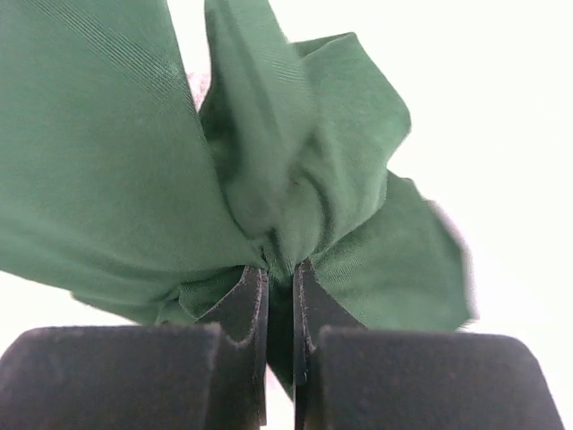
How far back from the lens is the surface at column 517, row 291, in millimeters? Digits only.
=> 252
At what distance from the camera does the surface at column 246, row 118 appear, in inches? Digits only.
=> 4.6
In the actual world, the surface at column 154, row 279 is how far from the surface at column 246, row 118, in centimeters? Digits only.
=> 6.9
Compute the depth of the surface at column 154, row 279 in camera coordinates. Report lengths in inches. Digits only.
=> 5.2
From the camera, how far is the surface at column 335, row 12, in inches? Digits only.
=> 7.7
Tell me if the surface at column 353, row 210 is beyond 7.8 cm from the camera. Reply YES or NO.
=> YES.
